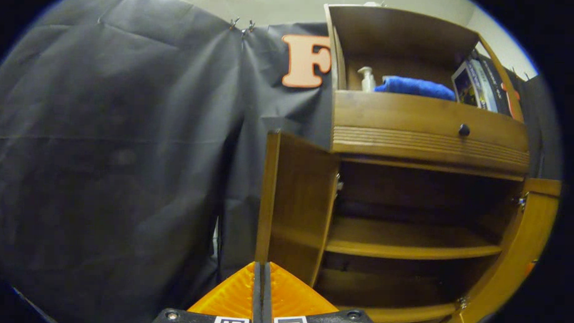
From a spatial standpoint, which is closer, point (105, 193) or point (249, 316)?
point (249, 316)

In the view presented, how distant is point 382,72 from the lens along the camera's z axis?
0.680m

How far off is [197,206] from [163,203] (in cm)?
11.3

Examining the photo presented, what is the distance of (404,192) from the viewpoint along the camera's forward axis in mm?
590

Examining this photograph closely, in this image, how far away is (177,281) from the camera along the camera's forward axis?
50.4 centimetres

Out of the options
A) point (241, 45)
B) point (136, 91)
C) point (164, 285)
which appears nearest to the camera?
point (136, 91)

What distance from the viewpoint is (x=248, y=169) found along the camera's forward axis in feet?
2.364

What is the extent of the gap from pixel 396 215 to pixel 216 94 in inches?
30.96

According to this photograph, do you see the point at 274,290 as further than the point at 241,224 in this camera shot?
No

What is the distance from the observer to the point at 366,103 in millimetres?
361

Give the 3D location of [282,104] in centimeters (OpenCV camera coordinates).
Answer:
(-1.2, -26.1, 78.3)

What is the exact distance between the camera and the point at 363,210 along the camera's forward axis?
637 mm

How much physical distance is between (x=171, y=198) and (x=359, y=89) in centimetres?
79.0

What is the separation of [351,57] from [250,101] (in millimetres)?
489

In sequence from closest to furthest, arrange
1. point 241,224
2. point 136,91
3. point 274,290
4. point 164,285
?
1. point 274,290
2. point 136,91
3. point 164,285
4. point 241,224

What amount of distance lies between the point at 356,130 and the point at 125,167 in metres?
0.515

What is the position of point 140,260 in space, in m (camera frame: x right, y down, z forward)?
(-0.389, 0.300, 0.369)

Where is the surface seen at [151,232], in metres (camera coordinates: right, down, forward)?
(-0.357, 0.212, 0.410)

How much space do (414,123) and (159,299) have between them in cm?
91.9

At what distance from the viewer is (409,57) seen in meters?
0.611

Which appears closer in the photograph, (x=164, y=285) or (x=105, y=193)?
(x=105, y=193)

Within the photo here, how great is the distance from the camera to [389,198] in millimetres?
610

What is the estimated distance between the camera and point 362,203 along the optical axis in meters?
0.643
